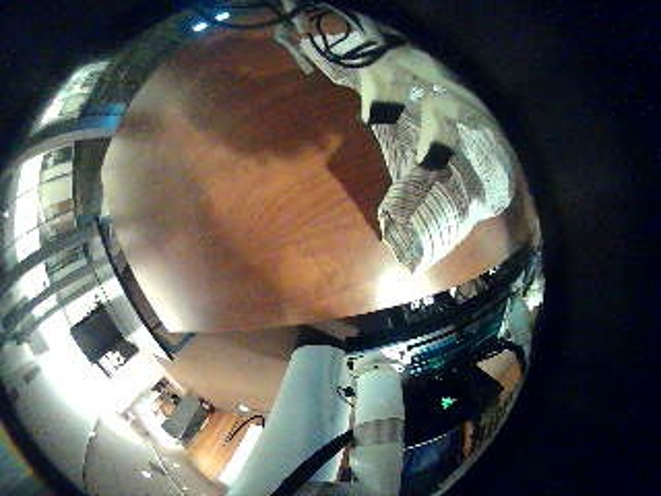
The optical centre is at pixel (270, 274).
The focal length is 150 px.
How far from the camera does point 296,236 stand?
6.44 inches

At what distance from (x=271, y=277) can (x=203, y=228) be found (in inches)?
4.70

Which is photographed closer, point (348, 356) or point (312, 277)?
point (312, 277)

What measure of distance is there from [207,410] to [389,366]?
5.65m

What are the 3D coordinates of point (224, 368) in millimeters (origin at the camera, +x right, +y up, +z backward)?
(-677, -1421, -2064)

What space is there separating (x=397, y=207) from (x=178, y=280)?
340 mm

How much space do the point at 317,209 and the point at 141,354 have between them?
6.78m

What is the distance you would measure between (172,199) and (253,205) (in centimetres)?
14.5

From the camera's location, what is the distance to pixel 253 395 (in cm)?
220.3

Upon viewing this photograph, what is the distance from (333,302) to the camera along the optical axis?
0.587 feet

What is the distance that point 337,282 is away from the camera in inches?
6.57

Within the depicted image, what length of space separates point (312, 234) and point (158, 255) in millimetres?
300

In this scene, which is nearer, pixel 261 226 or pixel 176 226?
pixel 261 226

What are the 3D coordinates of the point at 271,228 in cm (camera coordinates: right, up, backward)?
(0.3, 5.3, -17.0)

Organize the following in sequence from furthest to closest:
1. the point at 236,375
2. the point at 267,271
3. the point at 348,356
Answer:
the point at 236,375, the point at 348,356, the point at 267,271

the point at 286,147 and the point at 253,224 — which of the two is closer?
the point at 286,147

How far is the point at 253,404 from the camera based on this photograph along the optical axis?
2.44m

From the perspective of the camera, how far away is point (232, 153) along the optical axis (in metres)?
0.15

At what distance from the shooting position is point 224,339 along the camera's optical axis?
1664 mm

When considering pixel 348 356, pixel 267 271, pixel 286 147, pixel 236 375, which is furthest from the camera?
pixel 236 375

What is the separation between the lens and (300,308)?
0.657 ft

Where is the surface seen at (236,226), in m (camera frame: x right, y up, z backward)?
(-0.040, 0.061, -0.185)

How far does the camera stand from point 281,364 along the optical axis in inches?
58.43
